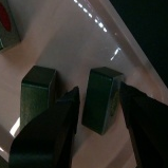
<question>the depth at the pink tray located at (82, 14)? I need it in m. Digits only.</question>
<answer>0.162</answer>
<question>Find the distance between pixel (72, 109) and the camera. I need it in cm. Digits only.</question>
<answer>11.6</answer>
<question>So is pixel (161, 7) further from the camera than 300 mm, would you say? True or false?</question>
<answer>False.</answer>
